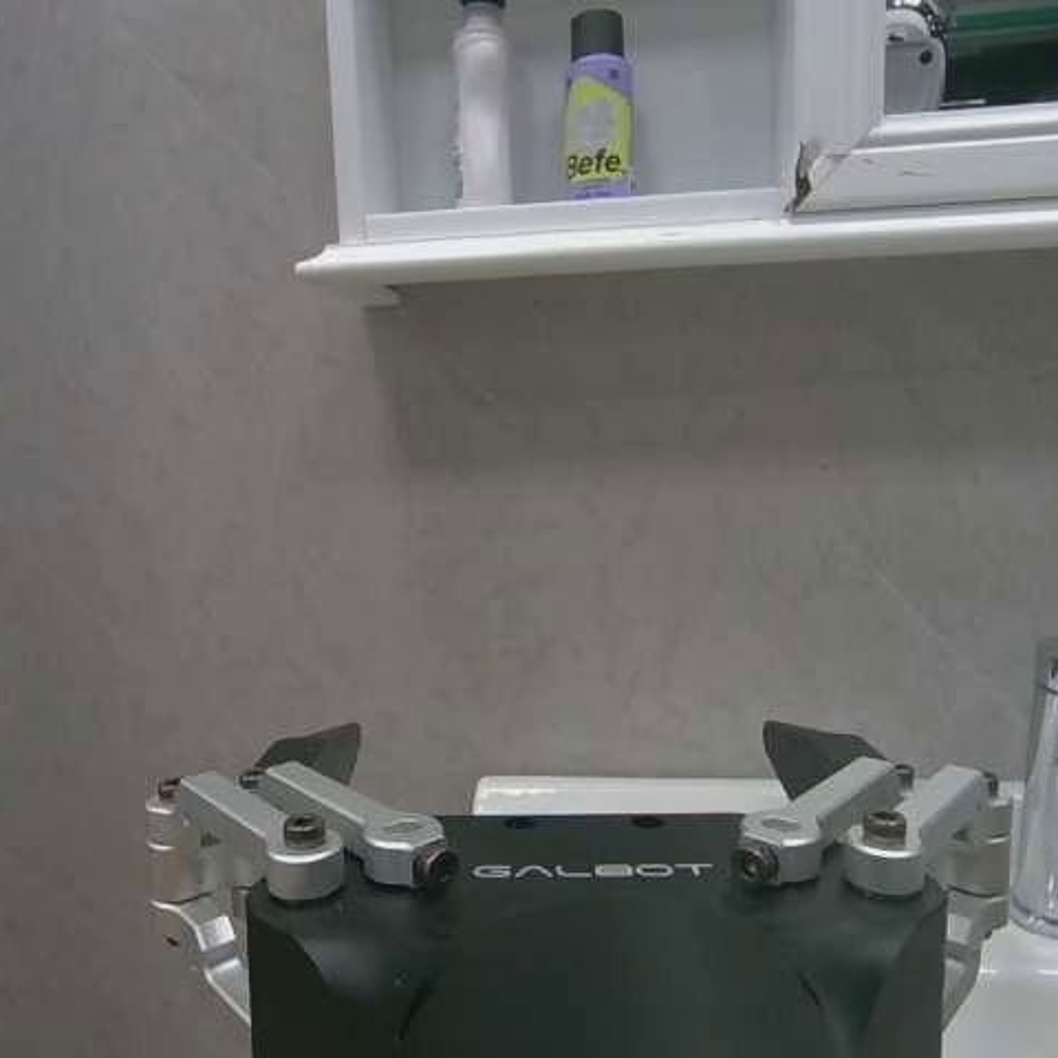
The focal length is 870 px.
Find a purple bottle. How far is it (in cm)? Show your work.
Pixel: (600, 76)
Opposite edges: (568, 105), (632, 103)
Apparent span = sqrt((632 - 568)^2 + (105 - 103)^2) = 64 px
Real span ≈ 4.0 cm
Distance = focal length * real span / apparent span = 870 * 4.0 / 64 = 54.4 cm
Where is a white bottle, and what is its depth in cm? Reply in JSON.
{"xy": [479, 49], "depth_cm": 55.5}
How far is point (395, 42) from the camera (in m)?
0.614
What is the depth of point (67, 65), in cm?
65.9
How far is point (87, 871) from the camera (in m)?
0.753
